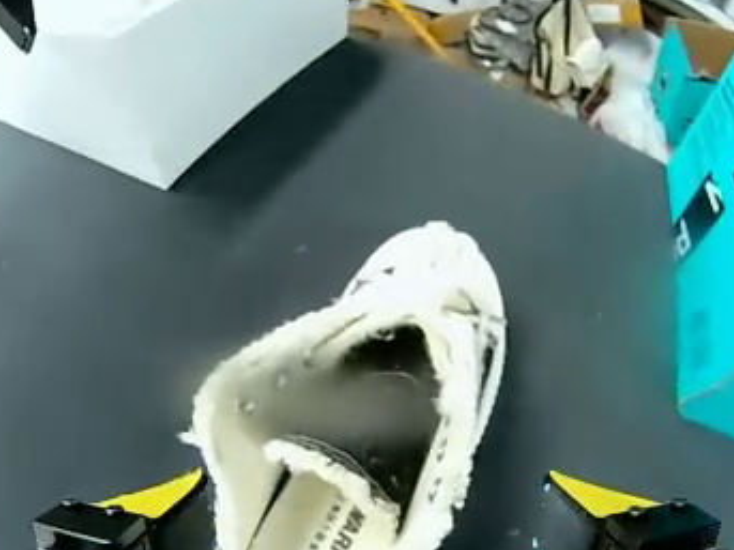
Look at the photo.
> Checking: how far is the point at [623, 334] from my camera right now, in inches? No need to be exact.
11 in.
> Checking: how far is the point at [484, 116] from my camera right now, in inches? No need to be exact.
16 in.
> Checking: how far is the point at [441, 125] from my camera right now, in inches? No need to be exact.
15 in.
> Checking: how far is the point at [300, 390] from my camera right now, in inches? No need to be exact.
7 in.
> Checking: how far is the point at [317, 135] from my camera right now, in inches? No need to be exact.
15 in.
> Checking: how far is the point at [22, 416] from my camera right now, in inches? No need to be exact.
9 in.
